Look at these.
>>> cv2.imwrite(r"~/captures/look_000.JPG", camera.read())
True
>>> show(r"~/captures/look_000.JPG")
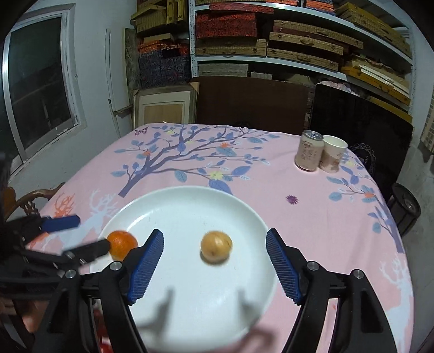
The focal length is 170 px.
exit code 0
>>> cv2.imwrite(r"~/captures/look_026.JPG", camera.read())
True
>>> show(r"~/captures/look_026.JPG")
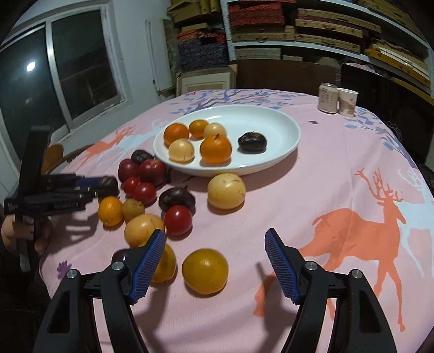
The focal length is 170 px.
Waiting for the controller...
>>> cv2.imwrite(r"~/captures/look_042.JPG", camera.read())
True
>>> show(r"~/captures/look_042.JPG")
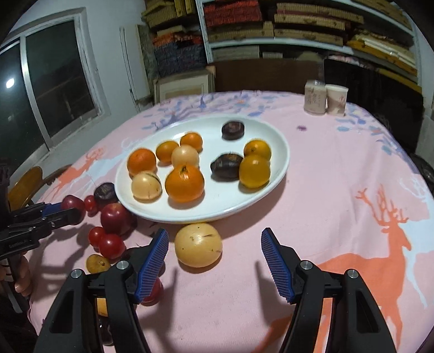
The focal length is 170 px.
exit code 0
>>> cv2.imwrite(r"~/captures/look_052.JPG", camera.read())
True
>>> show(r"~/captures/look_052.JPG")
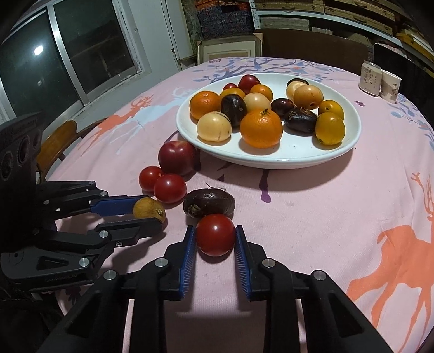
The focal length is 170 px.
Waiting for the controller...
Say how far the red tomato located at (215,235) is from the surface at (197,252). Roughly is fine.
Around 3 centimeters, point to point.

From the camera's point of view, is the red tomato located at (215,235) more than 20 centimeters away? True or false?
false

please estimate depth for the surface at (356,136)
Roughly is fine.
13 centimeters or so.

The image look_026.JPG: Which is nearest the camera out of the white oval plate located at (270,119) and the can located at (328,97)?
The white oval plate is nearer.

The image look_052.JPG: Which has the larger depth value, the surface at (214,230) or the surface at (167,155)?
The surface at (167,155), I'd say.

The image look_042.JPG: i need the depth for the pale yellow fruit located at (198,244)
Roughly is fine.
About 13 centimeters from the camera.

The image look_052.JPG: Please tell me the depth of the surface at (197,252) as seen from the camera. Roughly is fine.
13 centimeters.

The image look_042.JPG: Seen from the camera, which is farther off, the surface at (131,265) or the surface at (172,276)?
The surface at (172,276) is more distant.

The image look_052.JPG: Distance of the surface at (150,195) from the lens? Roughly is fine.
Roughly 18 centimeters.

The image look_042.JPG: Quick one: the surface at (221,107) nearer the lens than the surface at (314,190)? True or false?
false

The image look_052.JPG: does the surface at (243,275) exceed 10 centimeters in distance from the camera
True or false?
false

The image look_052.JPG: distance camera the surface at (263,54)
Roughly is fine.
109 centimeters.

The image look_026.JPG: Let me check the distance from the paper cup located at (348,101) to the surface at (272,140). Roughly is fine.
approx 35 centimeters

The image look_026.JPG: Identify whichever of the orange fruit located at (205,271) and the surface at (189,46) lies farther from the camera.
The surface at (189,46) is the more distant one.

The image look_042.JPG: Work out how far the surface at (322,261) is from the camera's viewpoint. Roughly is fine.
The depth is 12 centimeters.

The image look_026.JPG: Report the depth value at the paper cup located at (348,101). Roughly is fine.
The camera is 37 centimeters from the paper cup located at (348,101).

